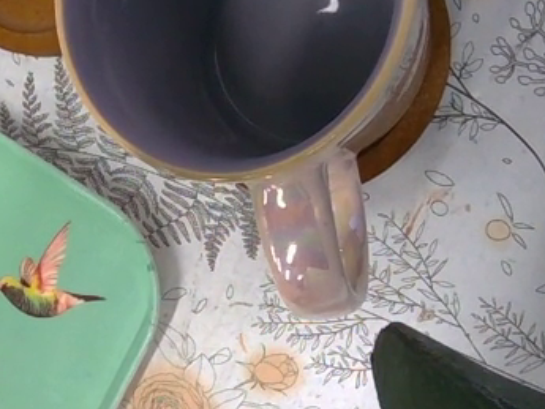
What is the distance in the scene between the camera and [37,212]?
312 millimetres

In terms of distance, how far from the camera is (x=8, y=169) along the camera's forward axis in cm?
31.4

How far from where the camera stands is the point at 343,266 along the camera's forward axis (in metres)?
0.179

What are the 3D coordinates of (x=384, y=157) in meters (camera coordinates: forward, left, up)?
(0.269, -0.041, 0.017)

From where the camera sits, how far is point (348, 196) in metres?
0.204

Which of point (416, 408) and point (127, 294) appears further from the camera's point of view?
point (127, 294)

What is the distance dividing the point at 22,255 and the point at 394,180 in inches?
6.86

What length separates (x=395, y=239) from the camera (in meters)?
0.276

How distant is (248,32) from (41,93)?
108 millimetres

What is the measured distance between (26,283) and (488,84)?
8.64 inches

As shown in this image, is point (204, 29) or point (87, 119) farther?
point (87, 119)

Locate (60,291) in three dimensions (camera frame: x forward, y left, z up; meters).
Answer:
(0.313, 0.101, -0.041)

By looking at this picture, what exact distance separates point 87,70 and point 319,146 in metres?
0.061

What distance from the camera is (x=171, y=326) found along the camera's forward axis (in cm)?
30.3

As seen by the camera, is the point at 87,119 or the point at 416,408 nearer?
the point at 416,408

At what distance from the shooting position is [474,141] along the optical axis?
0.267 meters

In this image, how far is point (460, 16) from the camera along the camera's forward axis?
26.5 cm

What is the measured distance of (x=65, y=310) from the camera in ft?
1.026

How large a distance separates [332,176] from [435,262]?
0.103m

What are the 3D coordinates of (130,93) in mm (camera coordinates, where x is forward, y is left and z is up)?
(188, 40, 30)

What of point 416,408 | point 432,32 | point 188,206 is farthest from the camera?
point 188,206

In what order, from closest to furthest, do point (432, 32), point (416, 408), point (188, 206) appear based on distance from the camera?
point (416, 408) < point (432, 32) < point (188, 206)
